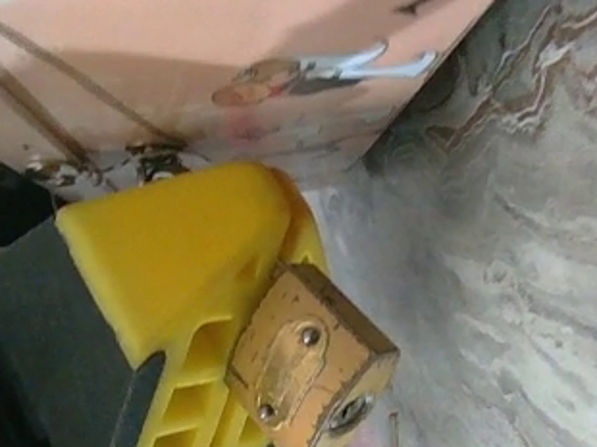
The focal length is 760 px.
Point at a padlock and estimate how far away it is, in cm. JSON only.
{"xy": [314, 370], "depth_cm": 11.3}
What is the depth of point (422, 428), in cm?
26.3
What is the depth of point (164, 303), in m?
0.11
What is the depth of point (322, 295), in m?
0.12
